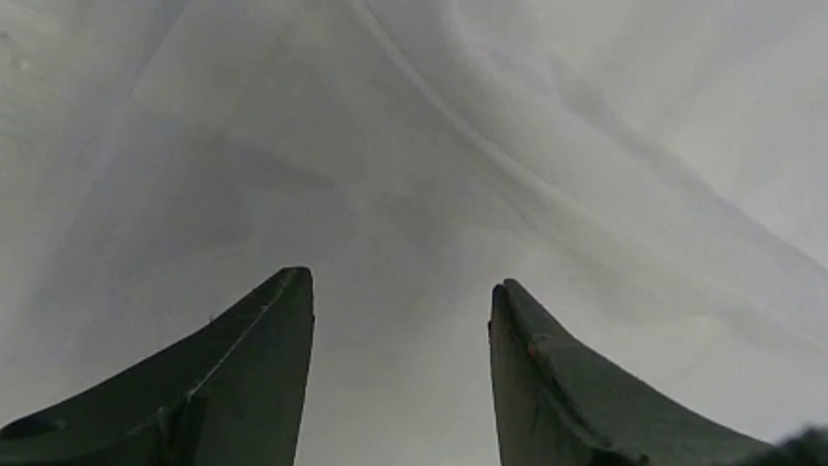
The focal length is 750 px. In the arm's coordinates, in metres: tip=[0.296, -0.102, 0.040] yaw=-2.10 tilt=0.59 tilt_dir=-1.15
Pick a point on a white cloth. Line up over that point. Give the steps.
White cloth: at (641, 29)
Spot straight below the gripper: (359, 234)
Gap right in the picture ≈ 0.070 m
Gap up in the picture ≈ 0.043 m
Picture right, in the arm's axes = (cos(yaw), sin(yaw)) = (cos(-2.10), sin(-2.10)) = (-0.505, -0.863)
Picture up, in the arm's axes = (-sin(yaw), cos(yaw)) = (0.863, -0.505)
Move = gap right * picture right + gap up * picture up = 0.070 * (-0.505, -0.863) + 0.043 * (0.863, -0.505) = (0.002, -0.082) m
Goal = tip + move = (0.296, -0.102) + (0.002, -0.082) = (0.298, -0.184) m
Length of the move = sqrt(0.002^2 + (-0.082)^2) = 0.082 m
Already lined up (within 0.02 m)? 0.082 >= 0.02, so no
